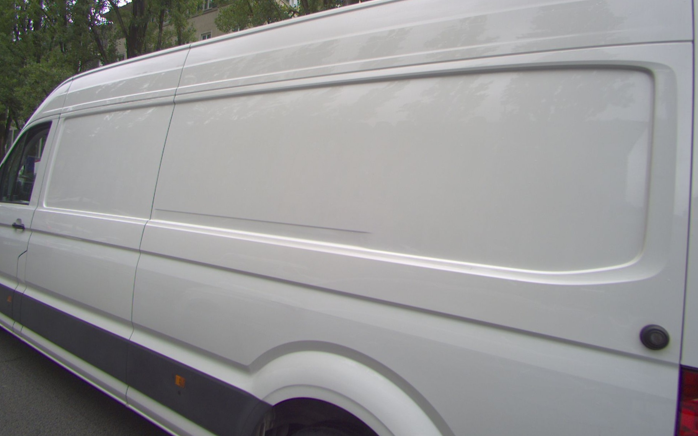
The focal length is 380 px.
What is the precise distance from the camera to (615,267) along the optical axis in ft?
3.60

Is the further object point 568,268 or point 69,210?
point 69,210

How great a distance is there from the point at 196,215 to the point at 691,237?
6.71 ft

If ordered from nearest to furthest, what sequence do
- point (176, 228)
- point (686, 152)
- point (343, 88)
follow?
point (686, 152) < point (343, 88) < point (176, 228)

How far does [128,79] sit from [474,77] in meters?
2.51

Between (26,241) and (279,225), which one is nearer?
(279,225)

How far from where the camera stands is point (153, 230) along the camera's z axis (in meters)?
2.18

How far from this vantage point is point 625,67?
102cm

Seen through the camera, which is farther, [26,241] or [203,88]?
[26,241]

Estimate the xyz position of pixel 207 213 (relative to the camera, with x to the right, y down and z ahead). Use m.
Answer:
(-0.75, -0.02, 2.02)

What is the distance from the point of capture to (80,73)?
3131 millimetres

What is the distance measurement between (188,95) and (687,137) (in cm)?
229

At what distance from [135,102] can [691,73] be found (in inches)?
112

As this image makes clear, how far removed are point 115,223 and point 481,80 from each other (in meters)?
2.32

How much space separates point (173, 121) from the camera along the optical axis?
2.30 meters

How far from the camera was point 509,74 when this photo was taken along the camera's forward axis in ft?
3.57

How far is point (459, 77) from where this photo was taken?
45.8 inches

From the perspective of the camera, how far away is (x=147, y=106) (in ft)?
8.12

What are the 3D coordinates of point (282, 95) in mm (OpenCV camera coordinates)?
(-296, -527, 1705)

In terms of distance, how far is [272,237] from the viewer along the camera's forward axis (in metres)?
1.80

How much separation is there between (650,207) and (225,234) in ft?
5.32

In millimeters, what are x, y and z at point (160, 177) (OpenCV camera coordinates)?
(-1115, -228, 2240)

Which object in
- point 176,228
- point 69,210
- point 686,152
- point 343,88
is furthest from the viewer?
point 69,210
